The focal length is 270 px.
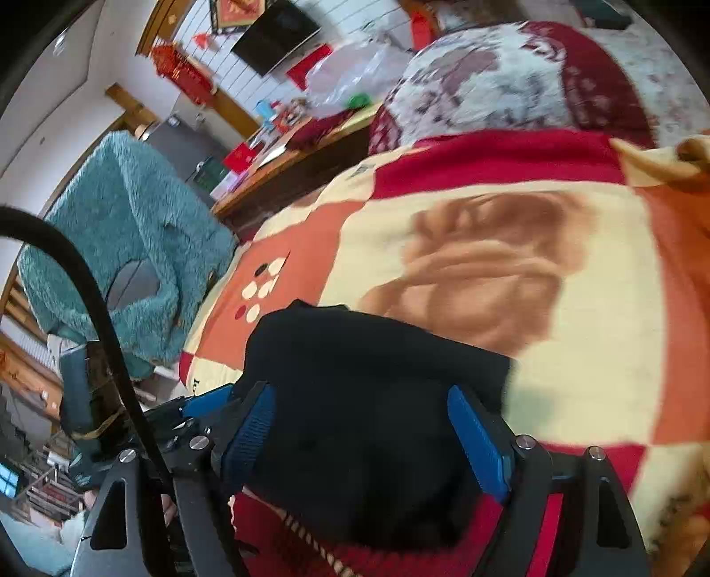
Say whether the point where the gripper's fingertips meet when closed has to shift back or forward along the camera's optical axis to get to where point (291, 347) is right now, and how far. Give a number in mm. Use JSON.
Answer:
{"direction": "forward", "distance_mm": 49}

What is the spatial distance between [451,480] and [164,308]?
0.555 meters

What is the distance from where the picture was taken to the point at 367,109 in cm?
61.5

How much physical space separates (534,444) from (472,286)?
147mm

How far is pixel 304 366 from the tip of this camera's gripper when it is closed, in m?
0.051

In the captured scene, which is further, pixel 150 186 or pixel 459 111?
pixel 150 186

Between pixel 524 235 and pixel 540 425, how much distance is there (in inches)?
5.72

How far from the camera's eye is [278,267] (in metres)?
0.397

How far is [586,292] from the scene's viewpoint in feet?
0.457

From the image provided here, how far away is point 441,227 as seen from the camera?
0.232 m

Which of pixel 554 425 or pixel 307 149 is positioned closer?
pixel 554 425

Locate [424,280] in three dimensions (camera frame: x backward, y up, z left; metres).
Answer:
(-0.226, 0.029, -0.057)

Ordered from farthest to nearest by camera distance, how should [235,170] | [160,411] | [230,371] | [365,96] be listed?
[235,170] > [365,96] > [230,371] > [160,411]

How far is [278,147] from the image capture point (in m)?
1.161

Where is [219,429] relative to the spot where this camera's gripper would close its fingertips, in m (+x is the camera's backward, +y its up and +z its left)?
(0.055, 0.000, 0.045)

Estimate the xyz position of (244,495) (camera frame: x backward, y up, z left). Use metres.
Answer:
(-0.217, -0.183, 0.114)

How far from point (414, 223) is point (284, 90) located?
2447mm

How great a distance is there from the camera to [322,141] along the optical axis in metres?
0.701

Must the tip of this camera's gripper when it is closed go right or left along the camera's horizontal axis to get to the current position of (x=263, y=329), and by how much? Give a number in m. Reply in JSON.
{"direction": "left", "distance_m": 0.076}

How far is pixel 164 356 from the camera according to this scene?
46.8 centimetres

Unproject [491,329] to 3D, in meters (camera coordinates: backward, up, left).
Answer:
(-0.171, -0.010, -0.091)

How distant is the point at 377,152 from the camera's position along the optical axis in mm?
443

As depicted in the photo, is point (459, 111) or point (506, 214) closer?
point (506, 214)

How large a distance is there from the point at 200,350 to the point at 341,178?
383 millimetres

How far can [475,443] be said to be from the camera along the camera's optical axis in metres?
0.079

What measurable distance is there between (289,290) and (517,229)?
9.92 inches

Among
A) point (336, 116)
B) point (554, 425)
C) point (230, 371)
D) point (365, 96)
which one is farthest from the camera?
point (336, 116)
